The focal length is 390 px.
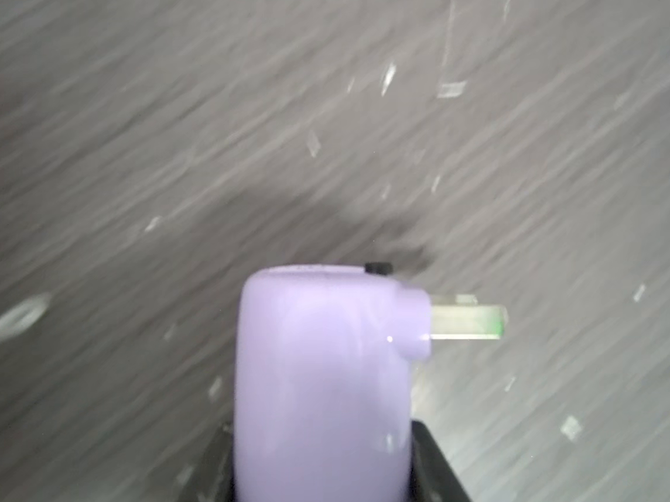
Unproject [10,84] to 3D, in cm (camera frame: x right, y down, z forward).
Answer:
(-7.3, -3.5, 8.2)

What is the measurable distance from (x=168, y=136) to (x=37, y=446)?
0.075 metres

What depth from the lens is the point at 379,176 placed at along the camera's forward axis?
10.2 centimetres

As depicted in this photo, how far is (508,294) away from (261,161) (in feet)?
0.248

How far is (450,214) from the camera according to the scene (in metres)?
0.107

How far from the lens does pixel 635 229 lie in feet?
0.395

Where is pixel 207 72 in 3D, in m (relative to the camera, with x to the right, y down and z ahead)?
(-0.031, -0.041, 0.091)

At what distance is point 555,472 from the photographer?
0.122m

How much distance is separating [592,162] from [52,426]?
0.509 feet

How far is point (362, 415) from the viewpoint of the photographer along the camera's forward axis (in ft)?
0.229

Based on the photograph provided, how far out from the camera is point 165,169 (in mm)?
91

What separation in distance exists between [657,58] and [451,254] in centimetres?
8.3

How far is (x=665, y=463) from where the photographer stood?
0.130 m

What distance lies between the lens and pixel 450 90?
0.104 meters

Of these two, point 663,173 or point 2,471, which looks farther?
point 663,173

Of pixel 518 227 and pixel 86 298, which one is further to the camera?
pixel 518 227
